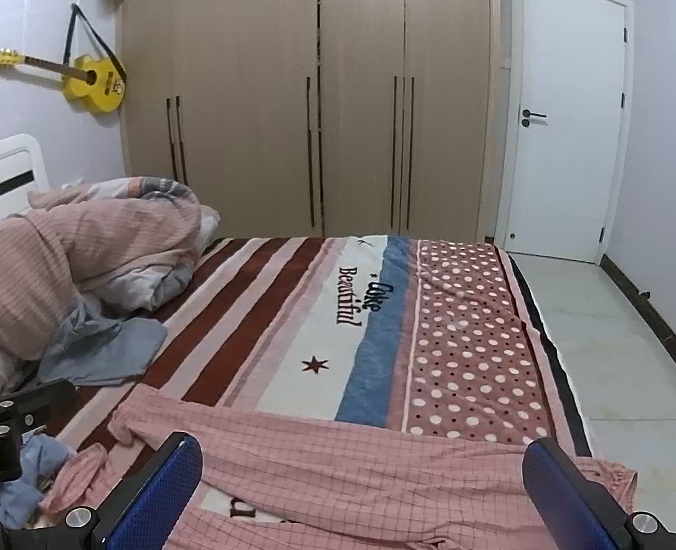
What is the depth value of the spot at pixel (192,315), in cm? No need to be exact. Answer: approx. 91cm
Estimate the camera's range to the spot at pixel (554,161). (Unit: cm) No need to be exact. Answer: approx. 220cm
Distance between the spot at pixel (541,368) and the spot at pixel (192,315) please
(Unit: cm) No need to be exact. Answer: approx. 80cm
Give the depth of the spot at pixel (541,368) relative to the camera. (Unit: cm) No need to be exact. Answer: approx. 65cm
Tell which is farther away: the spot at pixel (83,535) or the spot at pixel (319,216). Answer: the spot at pixel (319,216)
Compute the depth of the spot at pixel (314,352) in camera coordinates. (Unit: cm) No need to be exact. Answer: approx. 75cm
